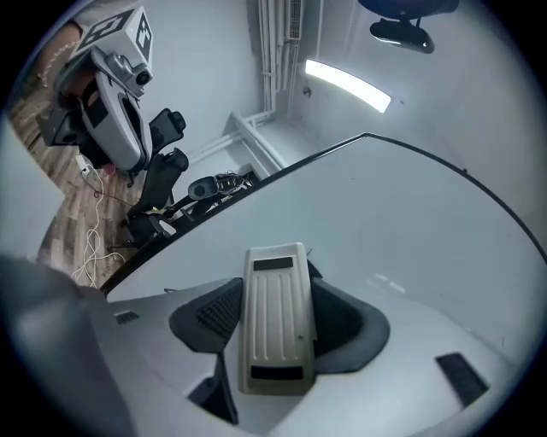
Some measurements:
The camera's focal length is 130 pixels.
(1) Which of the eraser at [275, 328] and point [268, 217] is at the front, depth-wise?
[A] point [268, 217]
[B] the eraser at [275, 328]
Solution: B
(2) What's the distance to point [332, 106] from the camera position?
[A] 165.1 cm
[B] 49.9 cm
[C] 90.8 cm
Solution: A
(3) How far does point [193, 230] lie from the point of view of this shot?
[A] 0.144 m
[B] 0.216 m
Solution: B
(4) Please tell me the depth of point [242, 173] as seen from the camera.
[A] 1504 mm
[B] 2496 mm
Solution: B
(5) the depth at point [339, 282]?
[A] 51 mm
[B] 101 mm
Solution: B
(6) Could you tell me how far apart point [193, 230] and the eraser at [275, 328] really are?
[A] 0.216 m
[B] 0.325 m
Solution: A
